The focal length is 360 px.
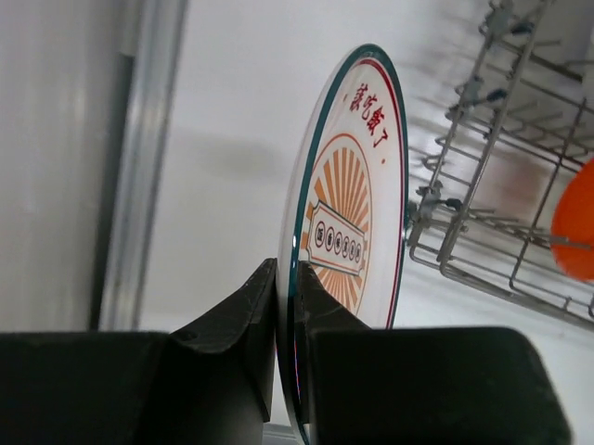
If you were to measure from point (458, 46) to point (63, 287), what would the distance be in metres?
0.54

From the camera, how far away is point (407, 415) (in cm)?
2.9

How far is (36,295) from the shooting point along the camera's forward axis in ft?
1.22

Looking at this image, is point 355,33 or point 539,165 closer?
point 355,33

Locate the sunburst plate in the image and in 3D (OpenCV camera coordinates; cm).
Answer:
[357, 185], at (3.4, -2.4, 21.2)

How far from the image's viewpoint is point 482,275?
0.46 meters

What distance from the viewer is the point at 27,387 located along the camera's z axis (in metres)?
0.03

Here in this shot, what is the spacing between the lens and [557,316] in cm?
47.4

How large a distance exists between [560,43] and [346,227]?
412 mm

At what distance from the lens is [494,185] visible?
1.456ft

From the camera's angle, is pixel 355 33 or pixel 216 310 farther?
pixel 355 33

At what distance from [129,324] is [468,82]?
0.51 meters

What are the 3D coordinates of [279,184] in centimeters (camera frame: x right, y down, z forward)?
(-2.3, -5.0, 42.7)

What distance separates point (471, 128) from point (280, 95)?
0.758 ft

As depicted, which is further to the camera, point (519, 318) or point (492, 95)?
point (519, 318)

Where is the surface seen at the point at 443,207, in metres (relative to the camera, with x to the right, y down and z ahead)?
(0.175, -0.025, 0.442)

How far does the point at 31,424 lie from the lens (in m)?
0.03

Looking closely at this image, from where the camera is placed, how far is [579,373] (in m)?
0.49
